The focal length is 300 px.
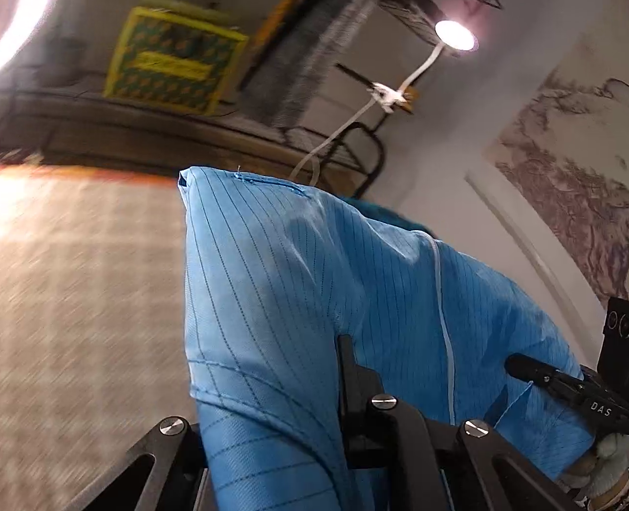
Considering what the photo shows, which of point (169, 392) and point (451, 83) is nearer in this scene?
point (169, 392)

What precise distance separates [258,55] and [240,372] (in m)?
0.91

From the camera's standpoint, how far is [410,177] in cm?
147.3

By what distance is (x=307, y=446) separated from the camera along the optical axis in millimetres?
66

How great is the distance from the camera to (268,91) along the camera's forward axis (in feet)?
2.36

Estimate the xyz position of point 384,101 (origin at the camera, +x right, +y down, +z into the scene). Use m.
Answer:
(0.231, -0.516, 0.898)

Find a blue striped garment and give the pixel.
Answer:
[301, 300]

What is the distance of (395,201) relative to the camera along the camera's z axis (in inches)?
60.76

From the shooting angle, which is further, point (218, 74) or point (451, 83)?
point (451, 83)

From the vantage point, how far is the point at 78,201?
297 millimetres

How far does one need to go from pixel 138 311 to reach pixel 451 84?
1653mm

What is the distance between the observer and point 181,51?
2.053 ft

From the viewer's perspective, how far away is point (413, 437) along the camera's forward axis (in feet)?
0.20

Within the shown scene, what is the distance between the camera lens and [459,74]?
1237 mm

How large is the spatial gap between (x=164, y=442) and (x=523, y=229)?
4.012 feet

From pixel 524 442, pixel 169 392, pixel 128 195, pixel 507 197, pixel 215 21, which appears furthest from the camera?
pixel 507 197

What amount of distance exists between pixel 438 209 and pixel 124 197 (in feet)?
4.22

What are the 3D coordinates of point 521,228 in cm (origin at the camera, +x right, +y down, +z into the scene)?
(78.7, -11.2, 95.2)
